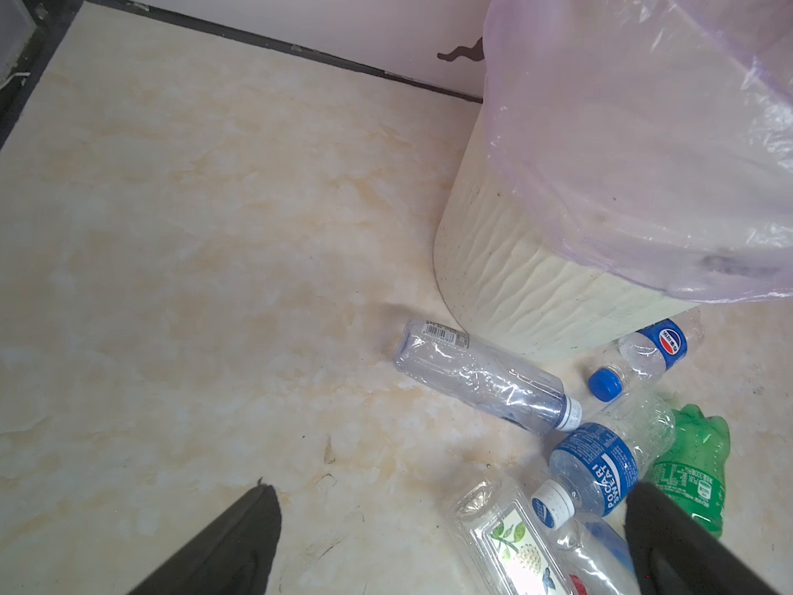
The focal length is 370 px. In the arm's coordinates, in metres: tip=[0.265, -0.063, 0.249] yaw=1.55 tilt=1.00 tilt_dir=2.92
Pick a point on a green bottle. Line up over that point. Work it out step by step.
Green bottle: pixel (687, 474)
Going straight down, the gripper lands at: (359, 514)
Gap right in the image ≈ 0.296 m
Gap up in the image ≈ 0.027 m
Image right, in the arm's axes = (cos(yaw), sin(yaw)) = (cos(1.55), sin(1.55)) = (0.021, 1.000)
Image up, in the arm's axes = (-sin(yaw), cos(yaw)) = (-1.000, 0.021)
Move = gap right · image right + gap up · image up = 0.296 · (0.021, 1.000) + 0.027 · (-1.000, 0.021) = (-0.021, 0.297) m
Target = tip + move = (0.265, -0.063) + (-0.021, 0.297) = (0.244, 0.234) m
Length of the move = √((-0.021)² + 0.297²) = 0.298 m
Lined up before moving (within 0.02 m)? 0.298 ≥ 0.02, so no
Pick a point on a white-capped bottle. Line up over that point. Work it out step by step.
White-capped bottle: pixel (452, 362)
Going straight down, the gripper lands at: (359, 514)
Gap right in the image ≈ 0.064 m
Gap up in the image ≈ 0.107 m
Image right, in the arm's axes = (cos(yaw), sin(yaw)) = (cos(1.55), sin(1.55)) = (0.021, 1.000)
Image up, in the arm's axes = (-sin(yaw), cos(yaw)) = (-1.000, 0.021)
Move = gap right · image right + gap up · image up = 0.064 · (0.021, 1.000) + 0.107 · (-1.000, 0.021) = (-0.106, 0.066) m
Target = tip + move = (0.265, -0.063) + (-0.106, 0.066) = (0.159, 0.003) m
Length of the move = √((-0.106)² + 0.066²) = 0.125 m
Lined up before moving (within 0.02 m)? 0.125 ≥ 0.02, so no
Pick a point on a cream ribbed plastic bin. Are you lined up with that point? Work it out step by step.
Cream ribbed plastic bin: pixel (540, 304)
Going straight down, the gripper lands at: (359, 514)
Gap right in the image ≈ 0.113 m
Gap up in the image ≈ 0.131 m
Image right, in the arm's axes = (cos(yaw), sin(yaw)) = (cos(1.55), sin(1.55)) = (0.021, 1.000)
Image up, in the arm's axes = (-sin(yaw), cos(yaw)) = (-1.000, 0.021)
Move = gap right · image right + gap up · image up = 0.113 · (0.021, 1.000) + 0.131 · (-1.000, 0.021) = (-0.129, 0.116) m
Target = tip + move = (0.265, -0.063) + (-0.129, 0.116) = (0.136, 0.053) m
Length of the move = √((-0.129)² + 0.116²) = 0.173 m
Lined up (within 0.02 m)? 0.173 ≥ 0.02, so no
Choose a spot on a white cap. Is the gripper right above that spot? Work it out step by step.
White cap: pixel (551, 499)
Going straight down, the gripper lands at: (359, 514)
Gap right in the image ≈ 0.152 m
Gap up in the image ≈ 0.008 m
Image right, in the arm's axes = (cos(yaw), sin(yaw)) = (cos(1.55), sin(1.55)) = (0.021, 1.000)
Image up, in the arm's axes = (-sin(yaw), cos(yaw)) = (-1.000, 0.021)
Move = gap right · image right + gap up · image up = 0.152 · (0.021, 1.000) + 0.008 · (-1.000, 0.021) = (-0.005, 0.152) m
Target = tip + move = (0.265, -0.063) + (-0.005, 0.152) = (0.260, 0.089) m
Length of the move = √((-0.005)² + 0.152²) = 0.152 m
Lined up (within 0.02 m)? 0.152 ≥ 0.02, so no
